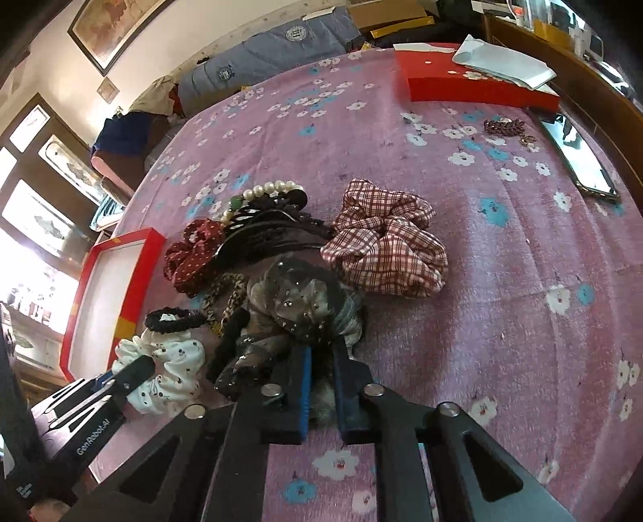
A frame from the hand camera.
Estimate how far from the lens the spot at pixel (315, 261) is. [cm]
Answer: I'd say 19.1 cm.
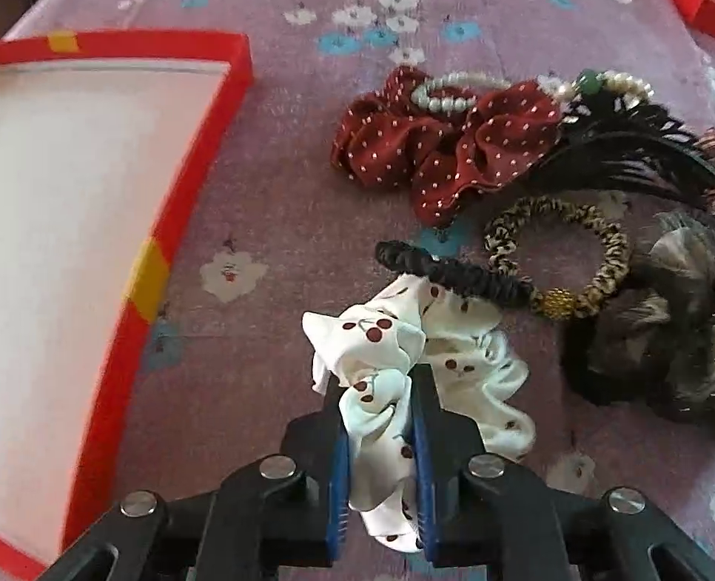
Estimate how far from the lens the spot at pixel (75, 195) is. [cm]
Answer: I'd say 19.1 cm.
